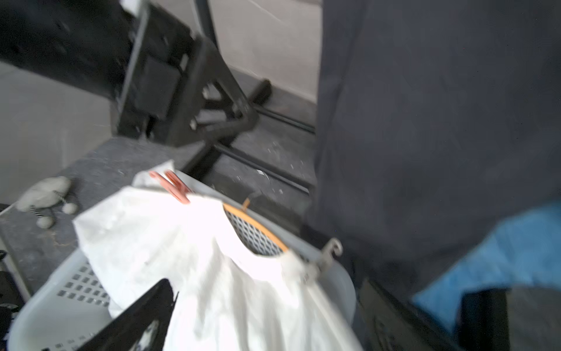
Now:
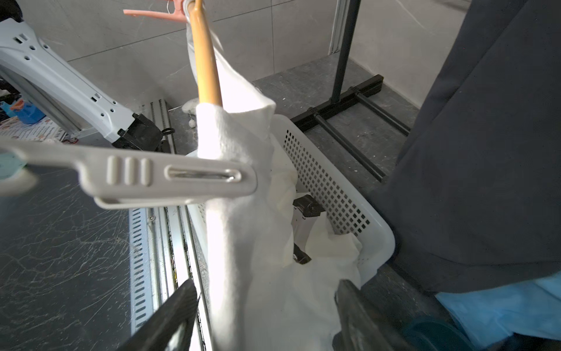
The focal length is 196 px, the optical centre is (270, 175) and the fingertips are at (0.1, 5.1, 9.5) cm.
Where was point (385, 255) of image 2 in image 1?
[352, 299]
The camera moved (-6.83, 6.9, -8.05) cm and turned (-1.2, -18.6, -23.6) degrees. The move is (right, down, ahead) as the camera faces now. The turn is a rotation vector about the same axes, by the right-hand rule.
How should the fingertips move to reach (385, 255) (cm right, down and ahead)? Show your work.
Match in image 1: (352, 299)
Lens distortion: small
Without the rotation = (352, 299) rotated by (1.2, 18.6, 23.6) degrees = (366, 352)
Parallax in y = 352 − 255 = 97 px
Pixels from centre = 352 − 175 = 177 px
Depth = (focal length × move down − pixels from centre × move ahead) / parallax = (196 × 6.9 − 177 × (-8.05)) / 97 = (1352.4 − (-1424.85)) / 97 = 2777.25 / 97 = 28.6 cm
Right of the camera ≈ 16.9 cm
Down from the camera ≈ 10.8 cm
Offset = (right, down, depth) − fingertips = (16.9, 10.8, 28.6) − (0.1, 5.1, 9.5) = (16.8, 5.7, 19.1) cm
Is that point where the fingertips would close? no
